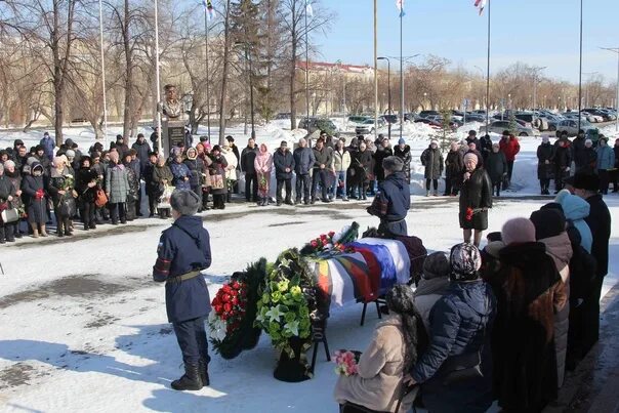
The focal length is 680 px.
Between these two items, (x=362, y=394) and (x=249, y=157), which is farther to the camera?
(x=249, y=157)

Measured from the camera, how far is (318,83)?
5303cm

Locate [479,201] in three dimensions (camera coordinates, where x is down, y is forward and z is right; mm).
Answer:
(-76, 10117, 2530)

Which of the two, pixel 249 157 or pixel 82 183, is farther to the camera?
pixel 249 157

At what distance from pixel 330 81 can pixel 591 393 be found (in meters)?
75.0

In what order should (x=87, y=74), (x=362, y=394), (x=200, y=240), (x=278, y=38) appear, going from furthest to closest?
1. (x=278, y=38)
2. (x=87, y=74)
3. (x=200, y=240)
4. (x=362, y=394)

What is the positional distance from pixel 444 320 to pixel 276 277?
212 centimetres

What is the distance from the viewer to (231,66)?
3744 cm

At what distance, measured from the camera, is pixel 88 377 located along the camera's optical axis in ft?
21.0

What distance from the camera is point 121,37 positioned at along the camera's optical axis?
32.2 m

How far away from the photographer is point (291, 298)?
596cm

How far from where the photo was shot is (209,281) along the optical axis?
9.77 meters

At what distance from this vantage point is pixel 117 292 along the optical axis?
950 centimetres

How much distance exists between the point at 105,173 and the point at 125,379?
30.2ft

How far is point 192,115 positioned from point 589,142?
28.5m

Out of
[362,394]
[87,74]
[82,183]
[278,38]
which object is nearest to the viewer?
[362,394]

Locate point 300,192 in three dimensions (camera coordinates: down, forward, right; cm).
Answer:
(-39, 1852, -24)

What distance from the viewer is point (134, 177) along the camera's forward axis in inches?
608

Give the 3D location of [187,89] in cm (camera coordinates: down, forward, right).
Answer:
(-1028, 5969, -1078)

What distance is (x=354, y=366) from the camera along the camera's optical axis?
15.1 ft

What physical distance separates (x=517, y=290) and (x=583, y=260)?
4.29 ft

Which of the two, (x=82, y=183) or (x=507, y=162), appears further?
(x=507, y=162)

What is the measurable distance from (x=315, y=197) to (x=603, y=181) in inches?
328
